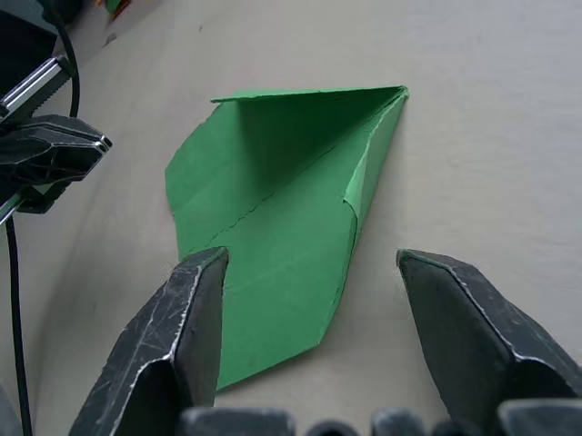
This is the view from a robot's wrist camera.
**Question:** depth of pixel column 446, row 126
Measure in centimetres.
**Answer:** around 11.5 centimetres

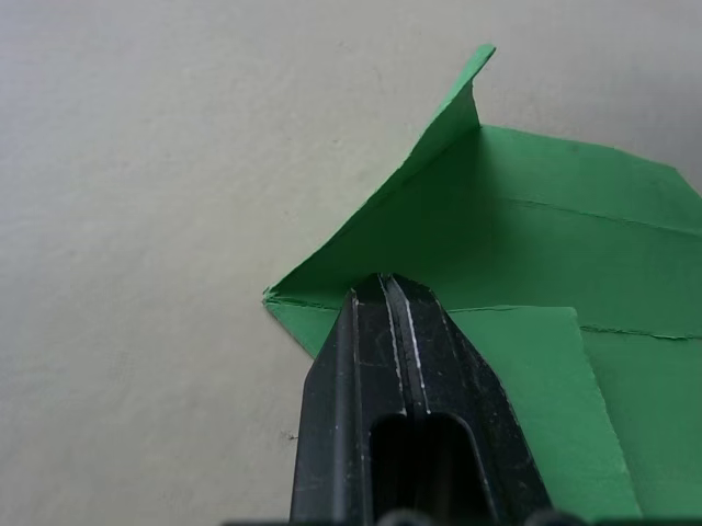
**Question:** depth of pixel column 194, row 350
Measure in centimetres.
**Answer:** around 8.6 centimetres

